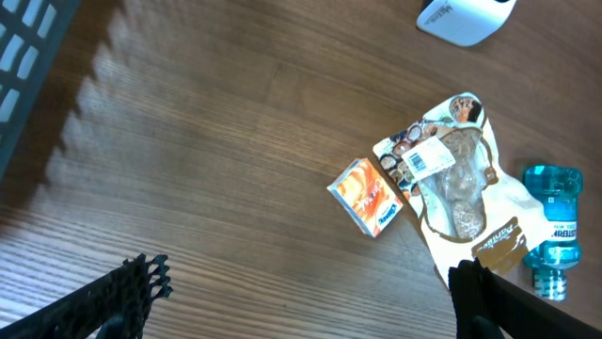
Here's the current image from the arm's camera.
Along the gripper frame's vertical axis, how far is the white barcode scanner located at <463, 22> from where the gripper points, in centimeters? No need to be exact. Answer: The up/down offset of the white barcode scanner located at <463, 22> from the tool axis, in the gripper's frame, is 7 cm up.
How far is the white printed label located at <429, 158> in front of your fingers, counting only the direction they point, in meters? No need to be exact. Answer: About 0.25 m along the axis.
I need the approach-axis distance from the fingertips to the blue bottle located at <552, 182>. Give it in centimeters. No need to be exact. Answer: The blue bottle located at <552, 182> is 27 cm ahead.
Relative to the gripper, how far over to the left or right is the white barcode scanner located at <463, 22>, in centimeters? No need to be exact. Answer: I'd say 19 cm to the right.
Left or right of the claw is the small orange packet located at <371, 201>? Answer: From what I can see, right.
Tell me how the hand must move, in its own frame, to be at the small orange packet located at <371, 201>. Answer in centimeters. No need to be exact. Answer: The fingertips will meet the small orange packet located at <371, 201> after a gripper-frame move of 8 cm to the right, 10 cm down and 21 cm forward.
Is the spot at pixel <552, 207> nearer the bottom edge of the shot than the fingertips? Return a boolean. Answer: False.
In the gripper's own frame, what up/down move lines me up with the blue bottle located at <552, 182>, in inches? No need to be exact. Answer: The up/down move of the end effector in its own frame that lines it up with the blue bottle located at <552, 182> is 4 in down.
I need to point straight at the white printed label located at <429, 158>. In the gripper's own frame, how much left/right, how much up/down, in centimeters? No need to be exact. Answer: The sideways and vertical offset from the gripper's axis to the white printed label located at <429, 158> is 15 cm to the right and 7 cm down.
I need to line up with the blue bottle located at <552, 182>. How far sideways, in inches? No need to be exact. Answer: 13 in to the right or so.
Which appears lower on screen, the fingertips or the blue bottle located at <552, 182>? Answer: In the image, the fingertips appear lower than the blue bottle located at <552, 182>.
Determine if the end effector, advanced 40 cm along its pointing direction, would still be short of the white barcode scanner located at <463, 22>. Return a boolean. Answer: False
